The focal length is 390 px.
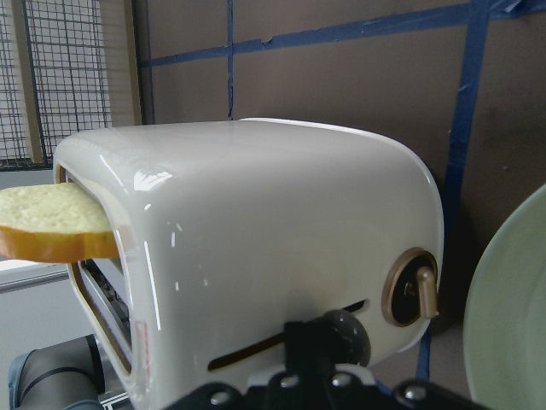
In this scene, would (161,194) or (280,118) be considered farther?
(280,118)

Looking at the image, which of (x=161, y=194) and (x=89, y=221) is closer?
(x=161, y=194)

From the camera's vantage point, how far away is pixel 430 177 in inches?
8.06

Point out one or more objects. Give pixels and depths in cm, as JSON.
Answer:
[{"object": "grey lever knob", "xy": [346, 335], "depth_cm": 15.4}]

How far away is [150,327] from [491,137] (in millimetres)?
174

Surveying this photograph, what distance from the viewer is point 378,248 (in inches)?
7.06

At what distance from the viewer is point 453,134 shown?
0.206m

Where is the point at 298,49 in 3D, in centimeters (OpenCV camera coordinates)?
(1.5, -11.5, 29.8)

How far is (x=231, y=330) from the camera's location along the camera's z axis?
0.479 feet

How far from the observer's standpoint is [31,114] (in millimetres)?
544

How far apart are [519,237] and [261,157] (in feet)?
0.375

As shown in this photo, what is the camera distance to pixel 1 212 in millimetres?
174

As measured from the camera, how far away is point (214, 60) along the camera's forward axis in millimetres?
408

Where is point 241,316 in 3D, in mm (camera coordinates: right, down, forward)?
(-14, 43, 147)

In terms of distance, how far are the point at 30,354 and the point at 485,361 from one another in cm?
77.2

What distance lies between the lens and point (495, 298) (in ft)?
0.590

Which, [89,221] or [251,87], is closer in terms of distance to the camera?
[89,221]

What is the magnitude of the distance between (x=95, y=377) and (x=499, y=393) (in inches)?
28.00
